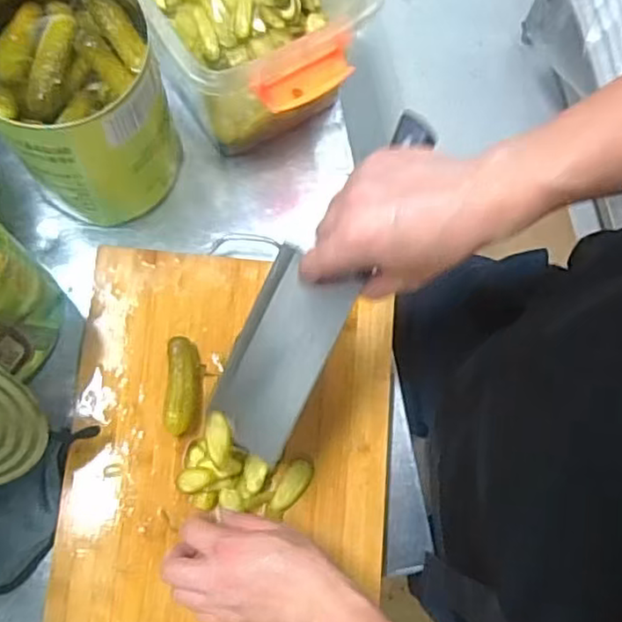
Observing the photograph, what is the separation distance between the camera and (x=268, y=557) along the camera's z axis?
1.601ft

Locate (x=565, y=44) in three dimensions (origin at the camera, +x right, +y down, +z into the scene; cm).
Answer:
(51.6, -52.9, 138.7)

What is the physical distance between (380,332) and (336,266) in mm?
201

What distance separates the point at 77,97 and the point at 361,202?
0.278 metres

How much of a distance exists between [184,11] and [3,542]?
0.515 metres

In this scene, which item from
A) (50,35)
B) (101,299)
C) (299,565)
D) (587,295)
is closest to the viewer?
(587,295)

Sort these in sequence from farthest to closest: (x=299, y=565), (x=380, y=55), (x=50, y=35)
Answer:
(x=380, y=55)
(x=50, y=35)
(x=299, y=565)

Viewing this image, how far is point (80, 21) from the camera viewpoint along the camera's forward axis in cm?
59.0

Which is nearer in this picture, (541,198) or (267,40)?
(541,198)

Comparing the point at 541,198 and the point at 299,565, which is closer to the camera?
the point at 541,198

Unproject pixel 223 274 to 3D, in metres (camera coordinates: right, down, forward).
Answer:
(-0.087, -0.032, 0.663)

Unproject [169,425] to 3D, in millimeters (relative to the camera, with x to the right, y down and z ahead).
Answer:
(-129, 107, 596)

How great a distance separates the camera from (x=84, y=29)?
1.939 feet

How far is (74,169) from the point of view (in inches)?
22.93

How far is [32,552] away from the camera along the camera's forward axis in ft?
1.874

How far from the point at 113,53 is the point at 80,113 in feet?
0.197

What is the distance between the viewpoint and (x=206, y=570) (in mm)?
495

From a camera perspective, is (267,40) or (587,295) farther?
(267,40)

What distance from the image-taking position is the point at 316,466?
61.3cm

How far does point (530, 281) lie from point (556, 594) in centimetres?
30.9

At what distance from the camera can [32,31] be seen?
58.4cm

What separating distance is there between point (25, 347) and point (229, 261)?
0.208 m

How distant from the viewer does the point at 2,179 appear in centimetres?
69.0
